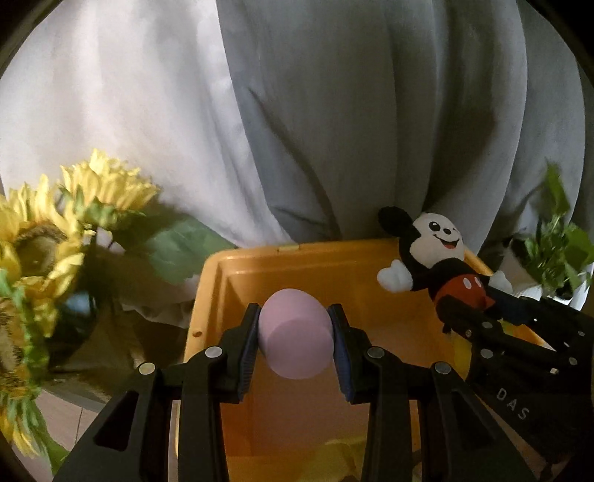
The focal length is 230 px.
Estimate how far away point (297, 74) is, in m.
0.14
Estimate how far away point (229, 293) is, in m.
0.20
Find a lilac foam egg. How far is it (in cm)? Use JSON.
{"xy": [295, 333], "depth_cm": 9.1}
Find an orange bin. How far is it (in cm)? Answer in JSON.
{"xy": [334, 267], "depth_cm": 22.2}
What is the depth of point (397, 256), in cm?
23.1
